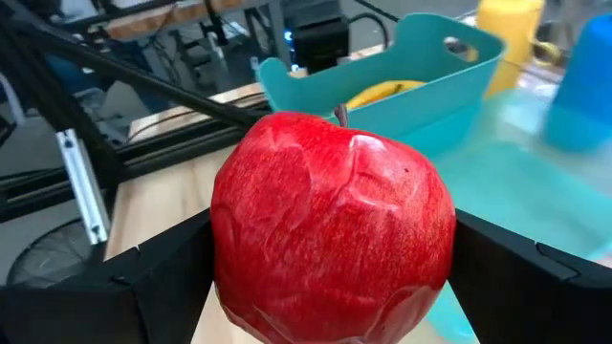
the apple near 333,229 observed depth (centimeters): 7
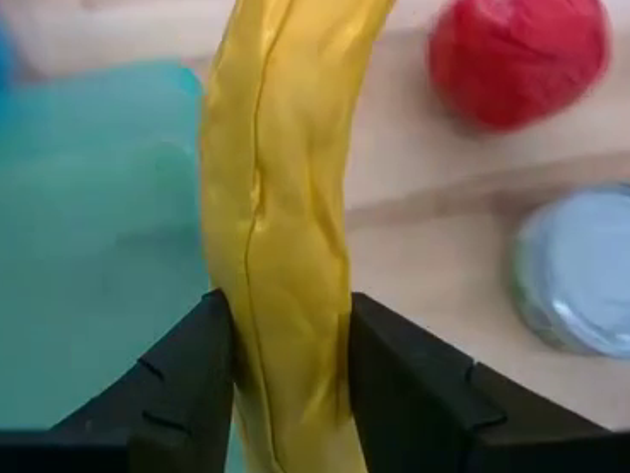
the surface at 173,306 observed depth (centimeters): 27
